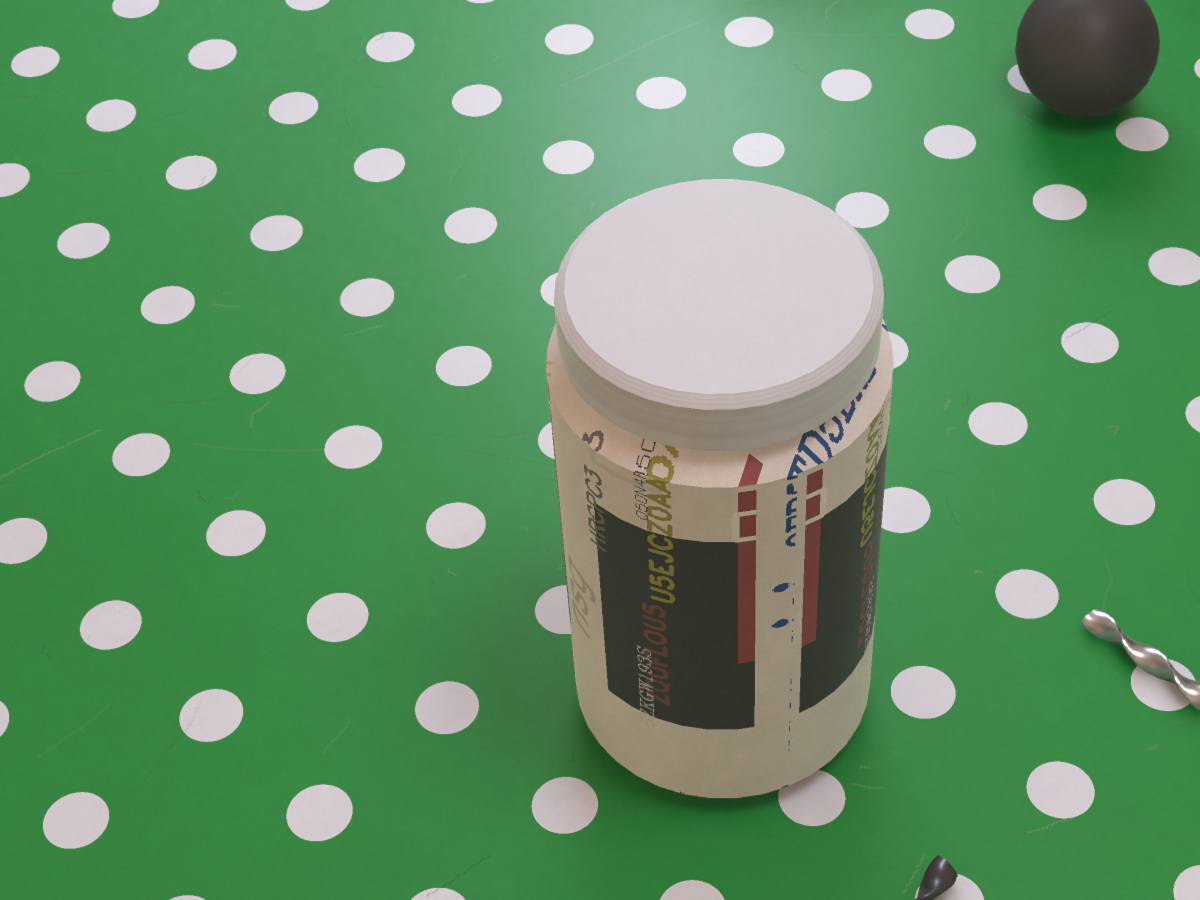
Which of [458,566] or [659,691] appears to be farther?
[458,566]

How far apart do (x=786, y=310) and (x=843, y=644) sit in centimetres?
8.5

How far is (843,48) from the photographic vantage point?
660 mm

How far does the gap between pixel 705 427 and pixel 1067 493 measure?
0.17 metres

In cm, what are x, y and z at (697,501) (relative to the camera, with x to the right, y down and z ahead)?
(1.8, 0.9, 40.6)

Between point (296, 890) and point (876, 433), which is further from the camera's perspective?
point (296, 890)

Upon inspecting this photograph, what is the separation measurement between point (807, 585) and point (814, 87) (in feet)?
0.84

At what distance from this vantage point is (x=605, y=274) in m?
0.41

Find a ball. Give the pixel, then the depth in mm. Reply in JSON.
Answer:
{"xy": [1087, 53], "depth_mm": 605}

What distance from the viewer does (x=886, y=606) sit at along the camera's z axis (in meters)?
0.52

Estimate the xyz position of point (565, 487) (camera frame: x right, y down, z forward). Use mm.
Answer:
(-7, 7, 434)

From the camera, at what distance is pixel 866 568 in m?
0.45

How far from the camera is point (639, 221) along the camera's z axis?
0.42 m

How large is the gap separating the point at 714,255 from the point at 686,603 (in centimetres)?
6.8

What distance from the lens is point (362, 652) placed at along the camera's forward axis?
51.8 centimetres

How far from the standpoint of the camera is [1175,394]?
560 millimetres

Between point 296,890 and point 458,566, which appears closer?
point 296,890

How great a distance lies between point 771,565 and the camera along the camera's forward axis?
42.1cm
